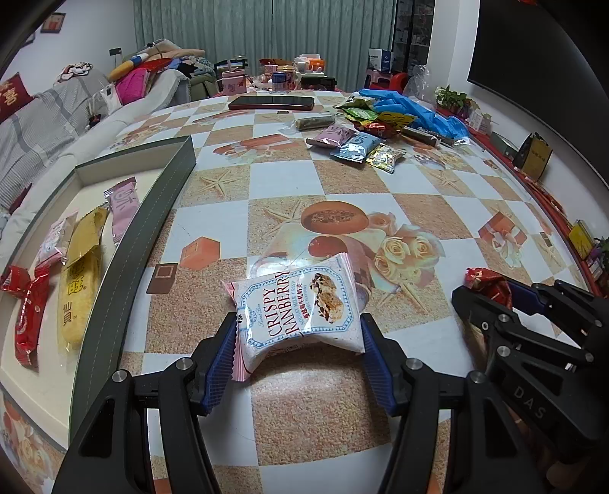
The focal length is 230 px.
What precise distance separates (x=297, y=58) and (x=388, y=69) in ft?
6.593

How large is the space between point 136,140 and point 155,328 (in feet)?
1.249

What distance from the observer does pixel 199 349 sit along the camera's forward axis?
0.082 m

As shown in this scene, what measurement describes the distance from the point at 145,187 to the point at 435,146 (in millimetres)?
409

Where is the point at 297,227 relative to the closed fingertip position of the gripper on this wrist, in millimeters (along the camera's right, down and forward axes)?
(-1, -58, 39)

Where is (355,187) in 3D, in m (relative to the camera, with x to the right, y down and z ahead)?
(0.052, -0.066, 0.204)

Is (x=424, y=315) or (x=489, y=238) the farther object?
(x=489, y=238)

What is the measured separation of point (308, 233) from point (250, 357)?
0.097m

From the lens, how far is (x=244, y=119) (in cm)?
32.3

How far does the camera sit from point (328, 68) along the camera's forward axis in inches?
89.79

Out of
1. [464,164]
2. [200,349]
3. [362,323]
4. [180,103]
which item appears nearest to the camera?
[200,349]

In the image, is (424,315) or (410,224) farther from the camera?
(410,224)

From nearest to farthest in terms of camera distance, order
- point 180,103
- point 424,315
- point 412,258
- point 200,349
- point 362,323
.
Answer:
point 200,349, point 362,323, point 424,315, point 412,258, point 180,103

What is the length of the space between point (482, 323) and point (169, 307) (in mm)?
186

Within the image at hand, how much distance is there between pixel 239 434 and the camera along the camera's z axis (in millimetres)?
86

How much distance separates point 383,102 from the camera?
335mm

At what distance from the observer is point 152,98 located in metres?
1.150

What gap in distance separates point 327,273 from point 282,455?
9.4 centimetres

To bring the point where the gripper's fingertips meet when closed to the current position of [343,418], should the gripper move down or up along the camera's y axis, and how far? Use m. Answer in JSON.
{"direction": "down", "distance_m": 0.042}

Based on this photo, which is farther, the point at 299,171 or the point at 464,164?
the point at 464,164

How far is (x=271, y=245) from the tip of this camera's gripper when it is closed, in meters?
0.055

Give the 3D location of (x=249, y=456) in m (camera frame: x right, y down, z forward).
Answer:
(-0.023, 0.092, 0.079)

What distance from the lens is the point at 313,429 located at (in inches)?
3.49

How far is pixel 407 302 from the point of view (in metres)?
0.133

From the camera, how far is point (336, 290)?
0.365 ft

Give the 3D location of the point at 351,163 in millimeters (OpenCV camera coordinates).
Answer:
(56, -104, 232)

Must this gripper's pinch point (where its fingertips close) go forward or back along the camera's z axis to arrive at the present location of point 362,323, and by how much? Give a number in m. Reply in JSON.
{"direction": "back", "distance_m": 0.027}
